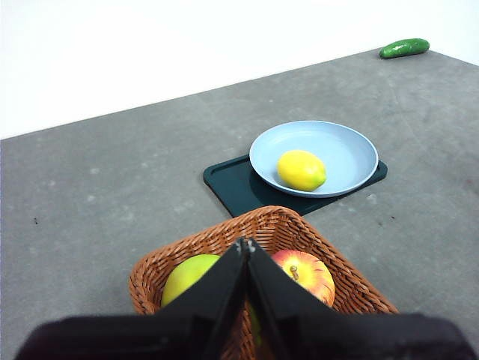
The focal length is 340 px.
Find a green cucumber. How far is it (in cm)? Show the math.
Location: (403, 49)
Edge pixels: (379, 51), (429, 44)
Span in the image = √((429 − 379)² + (51 − 44)²) = 50 px
True span ≈ 15.2 cm
Distance from the camera = focal length × true span ÷ span in the image = 340 × 15.2 ÷ 50 = 103.4 cm
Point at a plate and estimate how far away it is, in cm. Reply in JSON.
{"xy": [344, 149], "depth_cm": 59.7}
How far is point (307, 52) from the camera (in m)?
0.912
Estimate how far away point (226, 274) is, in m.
0.099
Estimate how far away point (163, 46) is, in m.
0.714
